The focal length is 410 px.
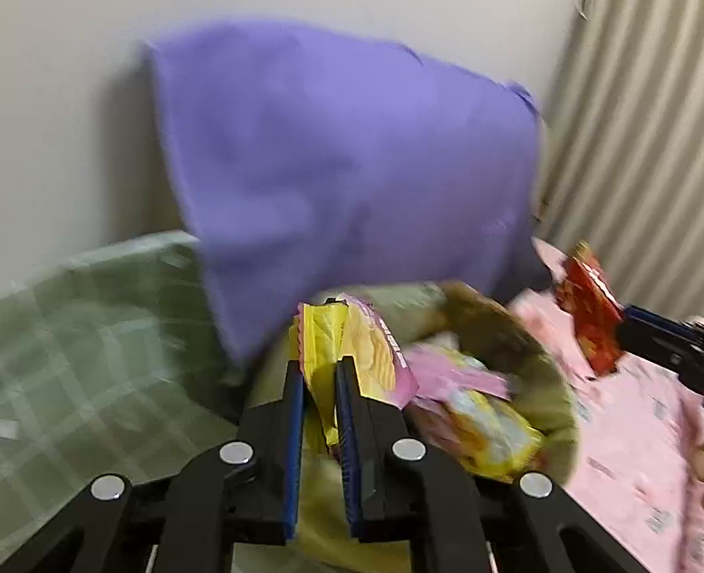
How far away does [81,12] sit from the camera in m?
0.177

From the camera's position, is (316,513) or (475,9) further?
(475,9)

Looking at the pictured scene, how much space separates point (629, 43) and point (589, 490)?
5.685ft

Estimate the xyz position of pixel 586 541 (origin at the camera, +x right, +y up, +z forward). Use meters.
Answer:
(0.044, -0.046, 0.056)

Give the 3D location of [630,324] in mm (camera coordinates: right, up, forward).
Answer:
(154, -21, 188)

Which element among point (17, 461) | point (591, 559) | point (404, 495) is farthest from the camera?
point (17, 461)

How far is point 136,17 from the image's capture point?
0.698ft

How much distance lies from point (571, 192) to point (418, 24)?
5.082 ft

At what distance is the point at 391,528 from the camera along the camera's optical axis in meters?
0.070

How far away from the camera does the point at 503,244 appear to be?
2.672 ft

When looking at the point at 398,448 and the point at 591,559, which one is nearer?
the point at 591,559

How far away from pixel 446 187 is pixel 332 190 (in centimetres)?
21.3

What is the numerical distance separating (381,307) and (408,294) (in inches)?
1.08

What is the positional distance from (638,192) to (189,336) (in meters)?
1.931

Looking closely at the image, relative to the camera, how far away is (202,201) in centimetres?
27.8

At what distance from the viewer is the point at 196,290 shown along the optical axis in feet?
1.020

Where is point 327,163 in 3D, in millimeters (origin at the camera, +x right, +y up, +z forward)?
(-19, 99, 323)

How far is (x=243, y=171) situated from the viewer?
292 millimetres

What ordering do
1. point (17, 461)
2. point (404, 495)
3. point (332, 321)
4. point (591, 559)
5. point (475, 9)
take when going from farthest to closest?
point (475, 9)
point (17, 461)
point (332, 321)
point (404, 495)
point (591, 559)

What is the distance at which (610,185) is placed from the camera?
1.588 meters

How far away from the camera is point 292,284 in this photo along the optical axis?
329 mm

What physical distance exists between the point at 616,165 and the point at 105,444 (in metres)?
2.004

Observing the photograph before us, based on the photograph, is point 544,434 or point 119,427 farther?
point 544,434
